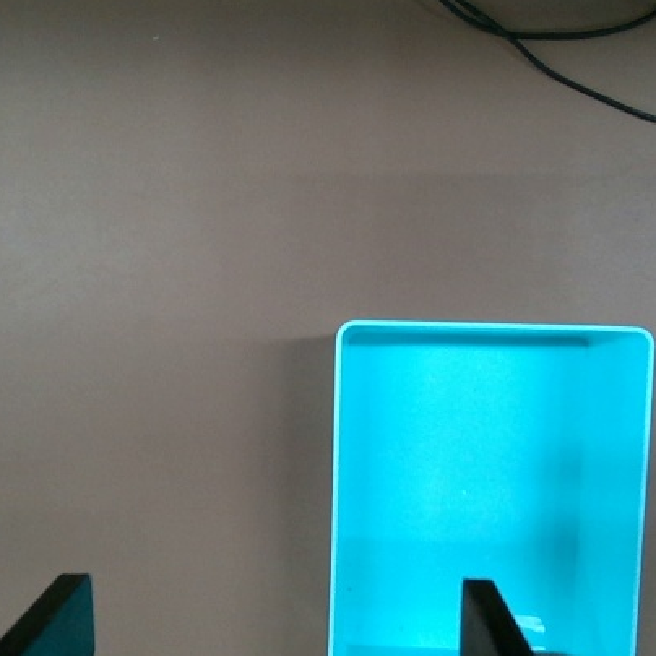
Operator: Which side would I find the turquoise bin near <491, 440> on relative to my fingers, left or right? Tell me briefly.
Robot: Easy: right.
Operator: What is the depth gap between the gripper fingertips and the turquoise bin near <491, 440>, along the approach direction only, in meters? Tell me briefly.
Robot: Still 0.410 m.
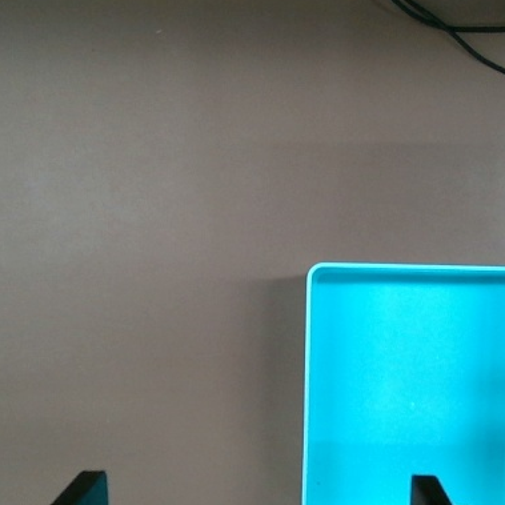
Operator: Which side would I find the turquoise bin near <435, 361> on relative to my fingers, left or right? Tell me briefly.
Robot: Easy: right.
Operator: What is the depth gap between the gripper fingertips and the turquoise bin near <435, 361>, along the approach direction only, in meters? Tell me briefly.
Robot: Still 0.411 m.
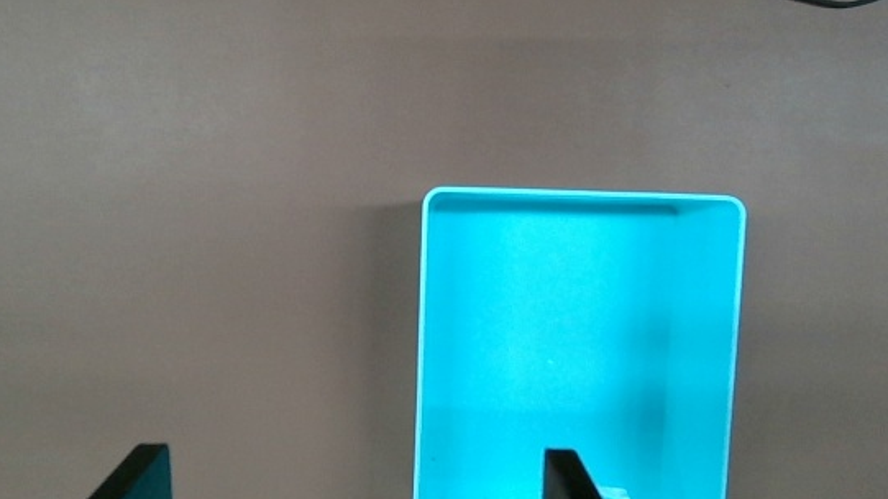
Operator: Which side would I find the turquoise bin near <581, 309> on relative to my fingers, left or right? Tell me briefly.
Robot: Easy: right.
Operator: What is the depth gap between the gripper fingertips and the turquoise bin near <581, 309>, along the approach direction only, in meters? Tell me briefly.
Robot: Still 0.409 m.
